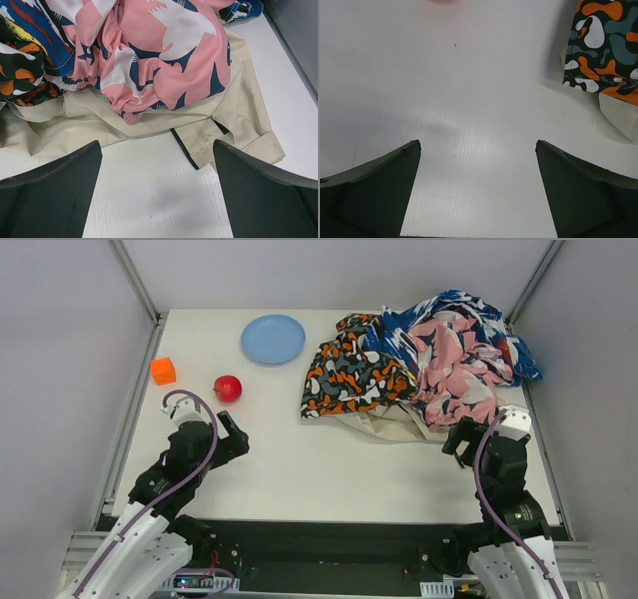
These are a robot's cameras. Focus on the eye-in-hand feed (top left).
The range from the camera to the point at [278, 100] is thirty-two centimetres.
Relative to the camera, the point at [188, 166] sits at a depth of thirty centimetres.
Relative to the camera, the point at [254, 48] sits at a depth of thirty-six centimetres.
From where the picture was taken, the point at [170, 152] is about thirty-one centimetres away.
The depth at the point at [273, 53] is thirty-five centimetres.
